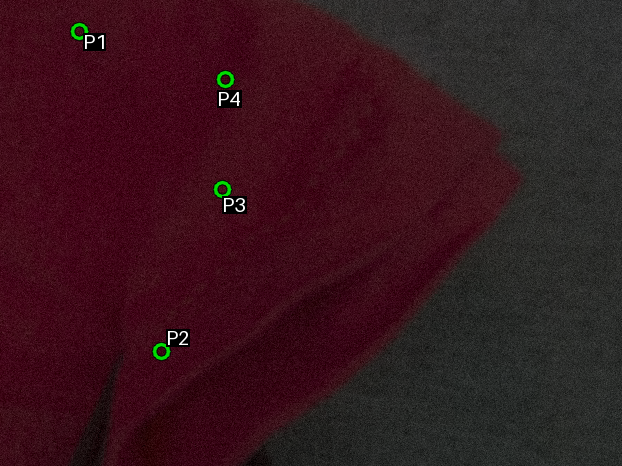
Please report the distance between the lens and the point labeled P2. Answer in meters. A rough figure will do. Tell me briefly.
Close to 0.08m.
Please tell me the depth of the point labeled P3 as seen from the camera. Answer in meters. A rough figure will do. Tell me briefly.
About 0.09m.
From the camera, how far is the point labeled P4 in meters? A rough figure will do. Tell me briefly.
I'd estimate 0.09m.
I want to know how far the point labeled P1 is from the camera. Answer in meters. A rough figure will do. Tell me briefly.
Maybe 0.09m.
